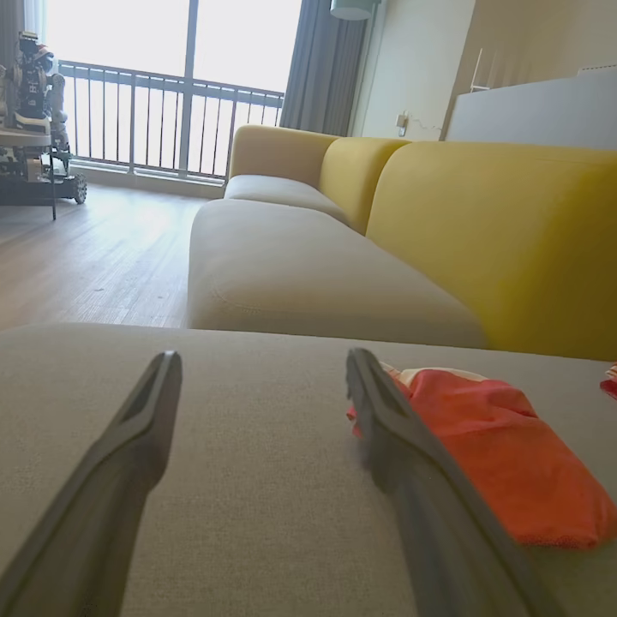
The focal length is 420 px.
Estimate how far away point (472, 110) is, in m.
1.666
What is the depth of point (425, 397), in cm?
31.2
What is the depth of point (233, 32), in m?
3.567
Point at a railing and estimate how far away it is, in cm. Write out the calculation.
Position in the image: (152, 121)
Opposite edges: (159, 169), (172, 75)
Size in the image = √((172 − 159)² + (169 − 75)²) = 95 px
Real size ≈ 81.8 cm
Depth = focal length × real size ÷ size in the image = 420 × 81.8 ÷ 95 = 361.6 cm
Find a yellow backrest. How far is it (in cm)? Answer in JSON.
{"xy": [564, 236], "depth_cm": 72.6}
